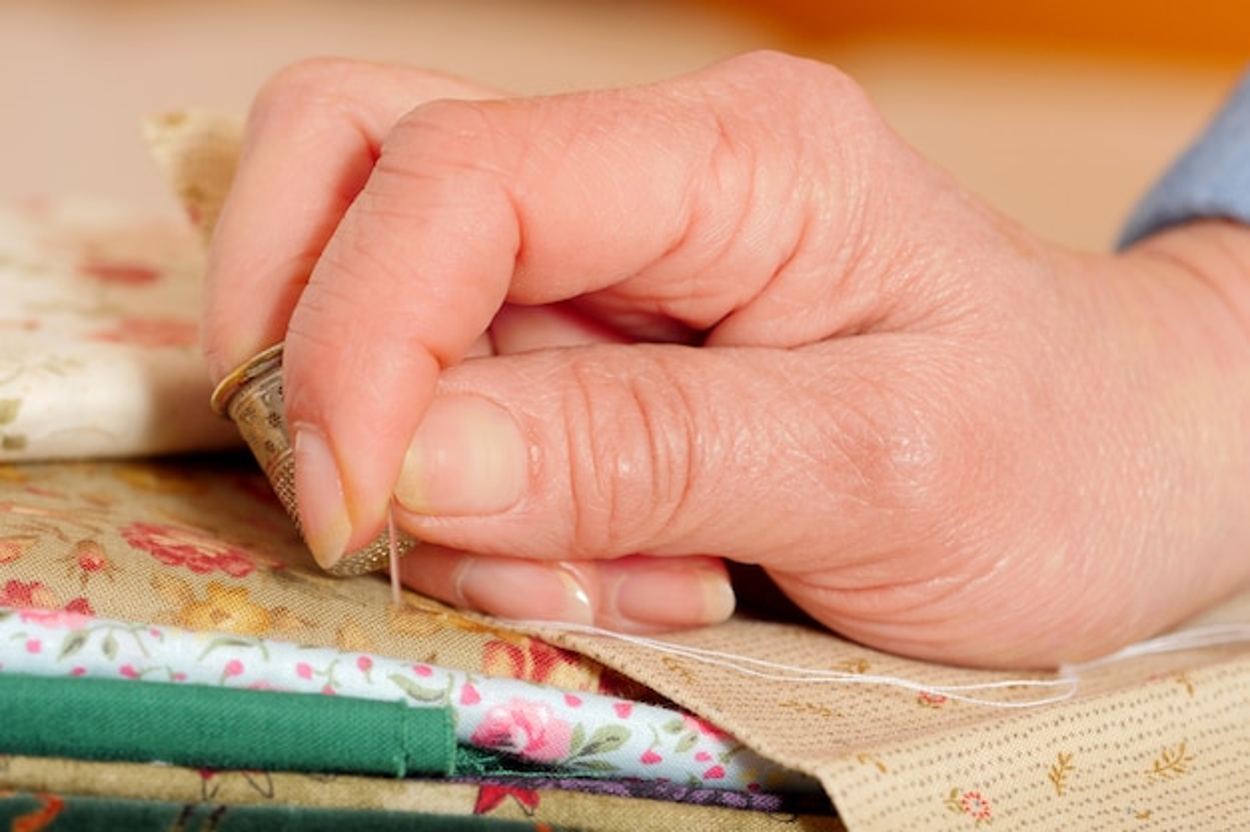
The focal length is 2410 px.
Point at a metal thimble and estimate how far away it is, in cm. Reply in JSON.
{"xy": [276, 447], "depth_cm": 24.0}
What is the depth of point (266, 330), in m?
0.257
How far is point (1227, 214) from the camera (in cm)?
32.7
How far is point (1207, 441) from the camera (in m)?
0.283
